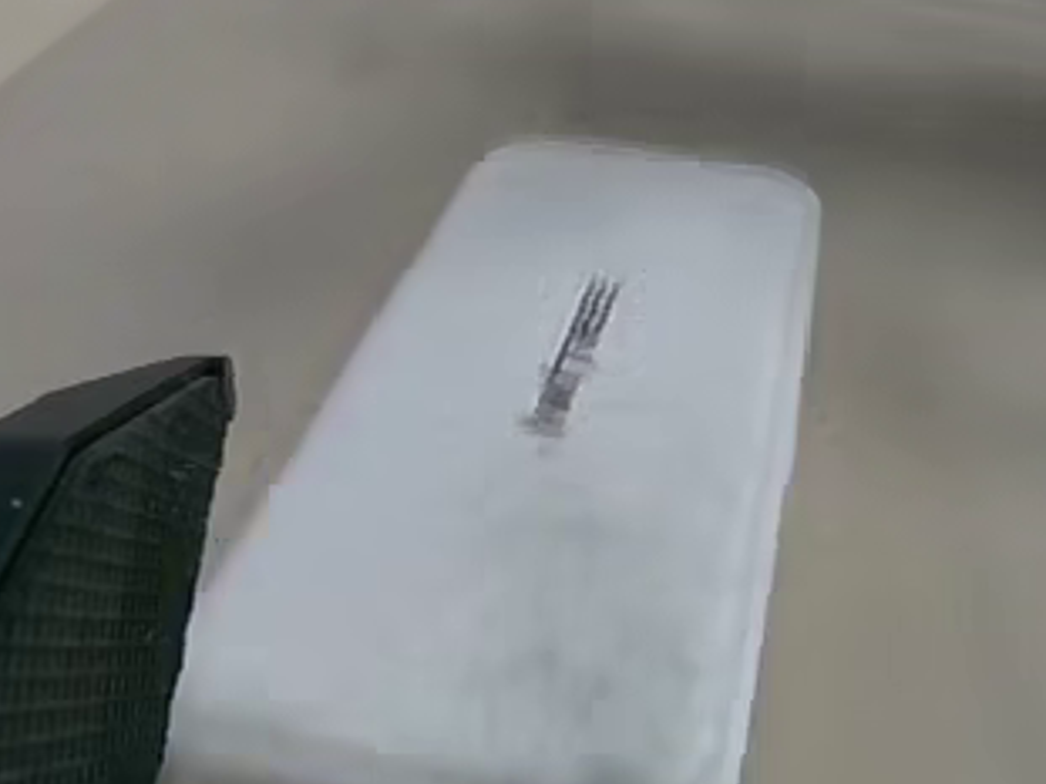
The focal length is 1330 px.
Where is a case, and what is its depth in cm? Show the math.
Location: (509, 526)
Edge pixels: (274, 487), (775, 570)
Apparent size = sqrt((775 - 274)**2 + (570 - 487)**2) = 508 px
True size ~ 8.5 cm
Depth = focal length * true size / apparent size = 1330 * 8.5 / 508 = 22.3 cm
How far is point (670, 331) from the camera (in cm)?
26.5
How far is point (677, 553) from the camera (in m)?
0.21
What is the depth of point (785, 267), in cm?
28.4
